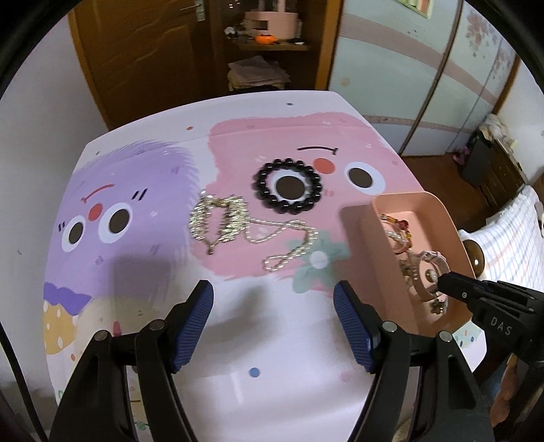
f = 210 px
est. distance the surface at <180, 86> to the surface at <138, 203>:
125.4 centimeters
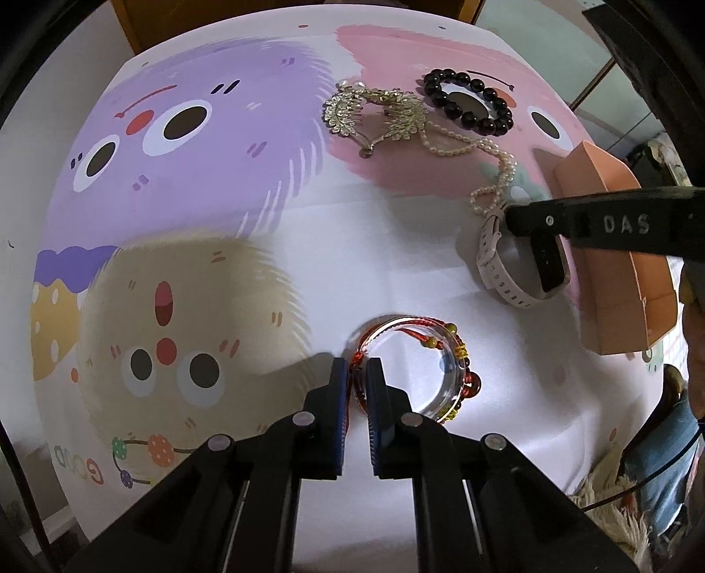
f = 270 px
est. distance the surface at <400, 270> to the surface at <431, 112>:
14.2 centimeters
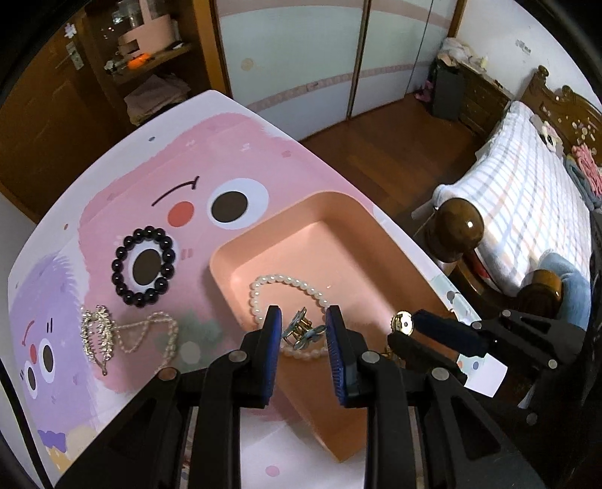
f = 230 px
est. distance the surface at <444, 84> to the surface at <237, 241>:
200.3 centimeters
